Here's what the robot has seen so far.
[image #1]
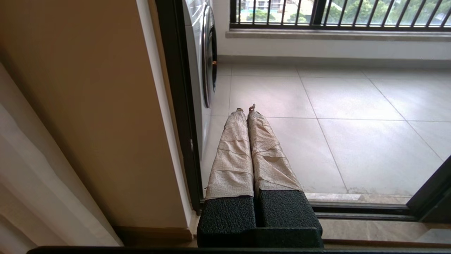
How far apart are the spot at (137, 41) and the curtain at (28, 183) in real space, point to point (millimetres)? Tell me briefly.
Somewhere around 442 mm.
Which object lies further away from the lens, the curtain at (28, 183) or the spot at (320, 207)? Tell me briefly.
The spot at (320, 207) is farther.
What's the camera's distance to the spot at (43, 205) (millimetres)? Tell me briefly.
Estimated at 587 mm.
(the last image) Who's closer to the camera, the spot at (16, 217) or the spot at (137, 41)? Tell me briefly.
The nearer one is the spot at (137, 41).
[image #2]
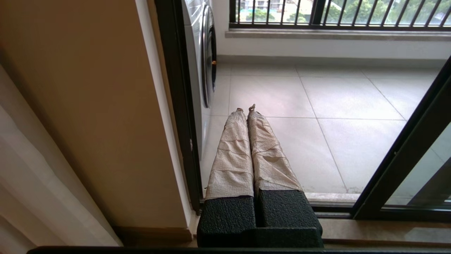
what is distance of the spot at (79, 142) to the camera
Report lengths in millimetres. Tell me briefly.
About 635 mm from the camera.
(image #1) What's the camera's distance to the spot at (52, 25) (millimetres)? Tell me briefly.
That's 431 mm.
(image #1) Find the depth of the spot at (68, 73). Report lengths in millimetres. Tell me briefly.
The camera is 497 mm from the spot at (68, 73).
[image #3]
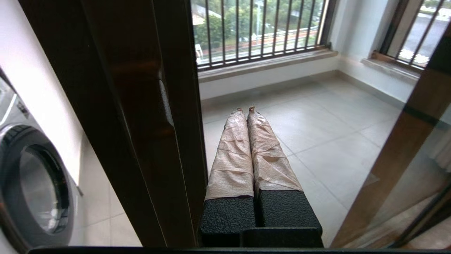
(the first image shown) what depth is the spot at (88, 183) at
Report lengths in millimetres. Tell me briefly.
The camera is 763 mm from the spot at (88, 183).
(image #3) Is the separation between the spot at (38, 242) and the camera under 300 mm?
No
